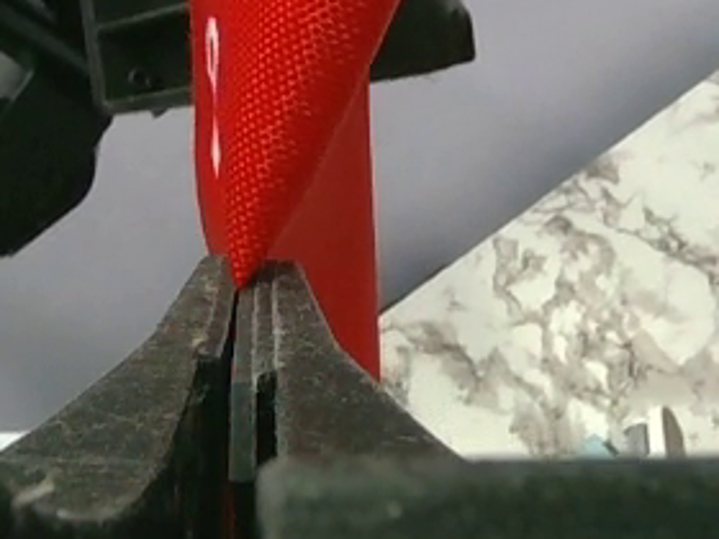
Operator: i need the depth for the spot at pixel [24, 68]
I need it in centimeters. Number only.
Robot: 36.0
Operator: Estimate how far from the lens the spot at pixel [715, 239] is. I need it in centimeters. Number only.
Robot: 64.8
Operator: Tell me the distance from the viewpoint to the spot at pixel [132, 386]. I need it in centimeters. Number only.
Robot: 9.5
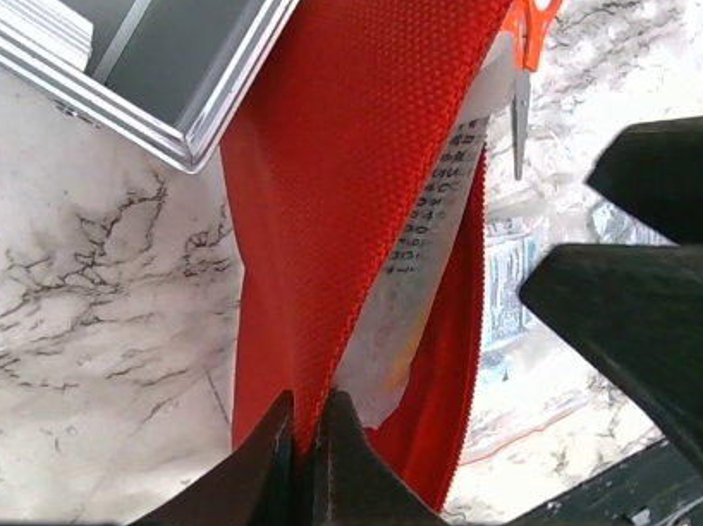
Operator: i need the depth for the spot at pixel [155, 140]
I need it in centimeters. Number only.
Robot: 11.0
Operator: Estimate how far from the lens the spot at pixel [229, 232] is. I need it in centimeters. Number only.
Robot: 24.6
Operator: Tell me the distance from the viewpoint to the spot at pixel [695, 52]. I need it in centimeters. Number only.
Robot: 33.4
